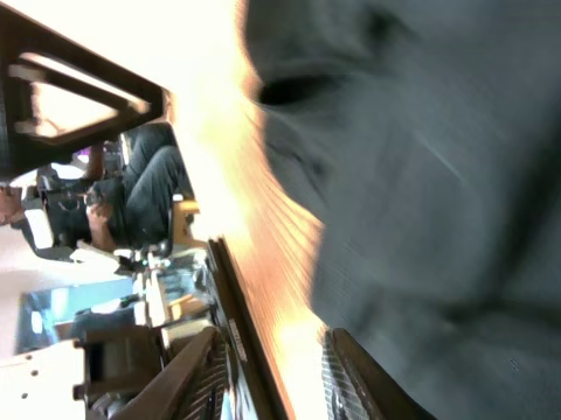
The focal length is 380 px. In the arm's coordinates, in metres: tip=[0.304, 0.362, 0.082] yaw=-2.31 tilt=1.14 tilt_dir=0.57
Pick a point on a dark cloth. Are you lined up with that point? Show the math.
Dark cloth: at (531, 267)
Where the gripper would land if it went straight down: (504, 289)
Error right in the image: about 0.008 m
Error up in the image: about 0.010 m
Image right, in the arm's axes = (cos(yaw), sin(yaw)) = (cos(-2.31), sin(-2.31)) = (-0.674, -0.739)
Image up, in the arm's axes = (-sin(yaw), cos(yaw)) = (0.739, -0.674)
Move = error right * image right + error up * image up = 0.008 * (-0.674, -0.739) + 0.010 * (0.739, -0.674) = (0.002, -0.013) m
Goal = tip + move = (0.304, 0.362) + (0.002, -0.013) = (0.306, 0.349) m
Distance to move = sqrt(0.002^2 + (-0.013)^2) = 0.013 m
Lined up (within 0.02 m)? 0.013 < 0.02, so yes
